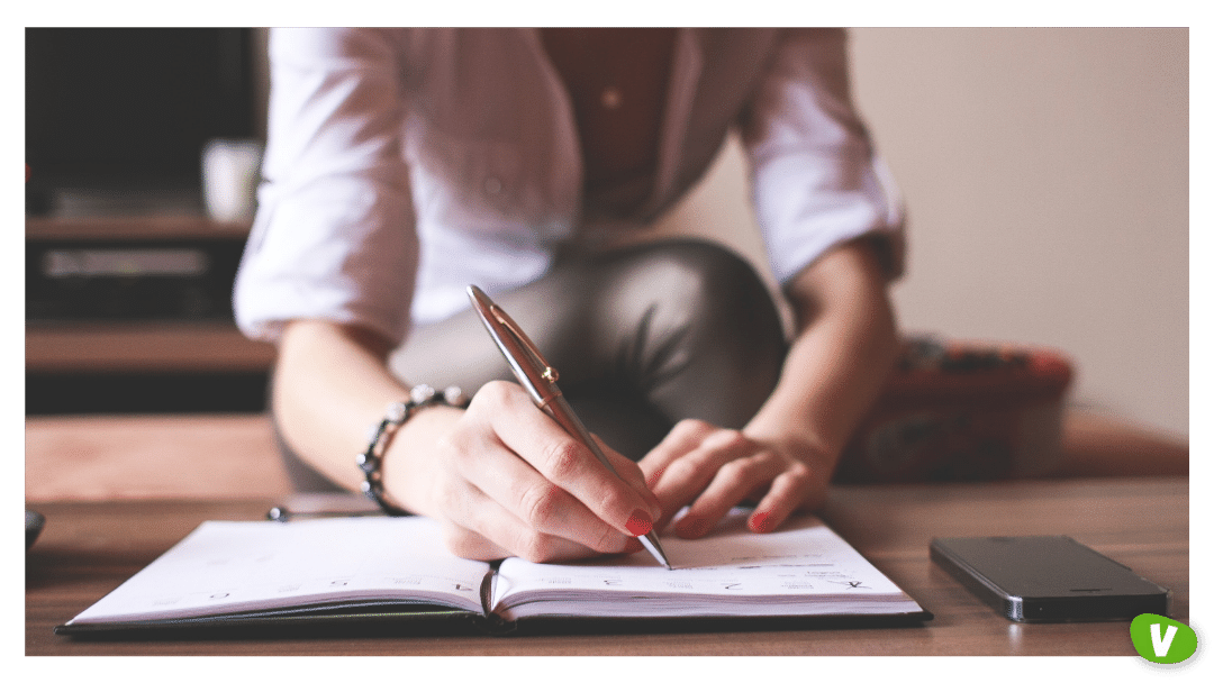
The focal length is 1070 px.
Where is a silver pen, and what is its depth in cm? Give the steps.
Position in the image: (543, 388)
Edges: (470, 285), (671, 566)
Apparent size = √((671 − 470)² + (566 − 285)²) = 345 px
True size ≈ 12.5 cm
Depth = focal length × true size / apparent size = 1070 × 12.5 / 345 = 38.8 cm
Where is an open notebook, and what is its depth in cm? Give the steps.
Position in the image: (487, 590)
Edges: (62, 626), (899, 590)
Apparent size = √((899 − 62)² + (626 − 590)²) = 838 px
True size ≈ 29.1 cm
Depth = focal length × true size / apparent size = 1070 × 29.1 / 838 = 37.2 cm
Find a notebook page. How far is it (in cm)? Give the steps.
Position in the image: (709, 576)
Edges: (495, 588), (909, 598)
Apparent size = √((909 − 495)² + (598 − 588)²) = 414 px
True size ≈ 14.3 cm
Depth = focal length × true size / apparent size = 1070 × 14.3 / 414 = 37.0 cm
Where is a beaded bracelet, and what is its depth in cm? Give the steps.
Position in the image: (390, 429)
Edges: (363, 492), (431, 388)
Apparent size = √((431 − 363)² + (492 − 388)²) = 124 px
True size ≈ 5.6 cm
Depth = focal length × true size / apparent size = 1070 × 5.6 / 124 = 48.3 cm
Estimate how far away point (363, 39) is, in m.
0.60
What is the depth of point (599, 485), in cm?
37.2
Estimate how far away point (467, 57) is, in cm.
70.1
